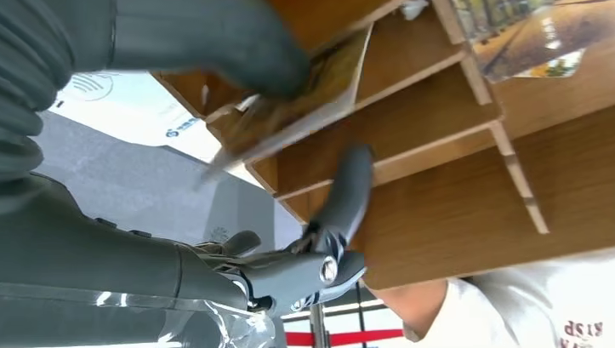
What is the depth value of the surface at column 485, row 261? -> 20 cm
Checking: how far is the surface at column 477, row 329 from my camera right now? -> 66 cm
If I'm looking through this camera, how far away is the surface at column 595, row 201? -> 18 cm
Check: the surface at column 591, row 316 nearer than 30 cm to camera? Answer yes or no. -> No
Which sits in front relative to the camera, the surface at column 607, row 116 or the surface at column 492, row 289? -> The surface at column 607, row 116
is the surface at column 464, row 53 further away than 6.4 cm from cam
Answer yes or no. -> Yes
